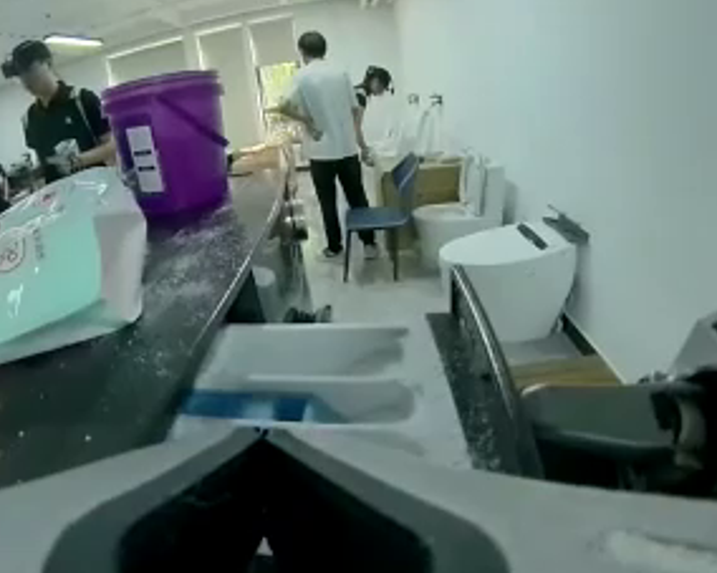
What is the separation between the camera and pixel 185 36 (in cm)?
360.7

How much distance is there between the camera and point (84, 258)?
15.0 cm

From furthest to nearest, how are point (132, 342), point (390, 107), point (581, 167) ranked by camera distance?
point (390, 107), point (581, 167), point (132, 342)

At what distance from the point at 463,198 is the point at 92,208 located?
108.22 inches

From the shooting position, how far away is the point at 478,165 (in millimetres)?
2401

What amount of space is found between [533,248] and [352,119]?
146.5 cm

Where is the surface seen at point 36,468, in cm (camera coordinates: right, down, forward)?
(-11.7, 7.5, 10.7)

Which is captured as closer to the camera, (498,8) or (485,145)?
(498,8)

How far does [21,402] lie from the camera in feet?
0.438

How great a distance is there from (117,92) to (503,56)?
250.8 cm

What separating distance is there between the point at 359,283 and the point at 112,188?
2.358 metres

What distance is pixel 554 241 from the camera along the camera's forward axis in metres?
1.777

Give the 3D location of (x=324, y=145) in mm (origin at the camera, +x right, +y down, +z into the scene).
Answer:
(-208, -966, 2496)

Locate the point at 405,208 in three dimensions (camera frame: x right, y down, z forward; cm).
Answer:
(30.0, -48.3, 239.3)

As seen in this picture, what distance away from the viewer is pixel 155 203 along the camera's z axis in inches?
16.39

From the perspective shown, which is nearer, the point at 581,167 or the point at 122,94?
the point at 122,94

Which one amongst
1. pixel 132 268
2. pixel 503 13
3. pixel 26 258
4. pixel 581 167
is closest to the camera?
pixel 26 258

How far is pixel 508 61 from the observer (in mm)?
2130

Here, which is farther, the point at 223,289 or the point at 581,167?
the point at 581,167

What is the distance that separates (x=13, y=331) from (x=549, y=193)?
2.285 meters

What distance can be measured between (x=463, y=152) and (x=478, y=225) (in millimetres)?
924

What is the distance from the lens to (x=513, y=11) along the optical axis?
1906 millimetres

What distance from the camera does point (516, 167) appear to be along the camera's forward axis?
7.644 feet
